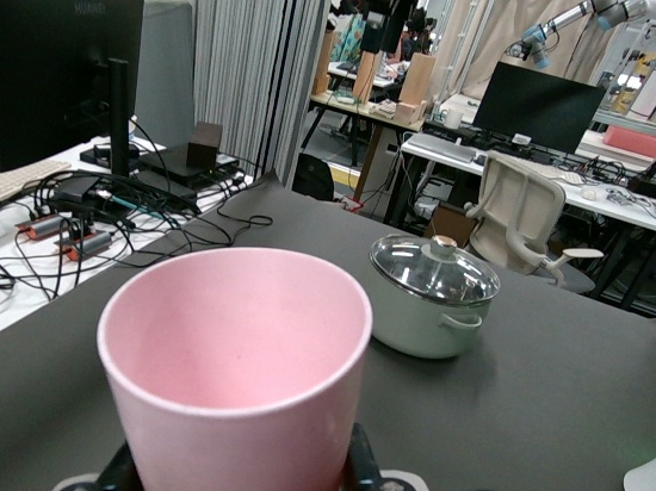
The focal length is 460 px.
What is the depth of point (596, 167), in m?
2.42
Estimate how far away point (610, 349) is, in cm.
99.7
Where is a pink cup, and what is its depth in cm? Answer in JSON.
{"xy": [233, 346], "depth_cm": 16.0}
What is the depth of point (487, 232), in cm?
200.9
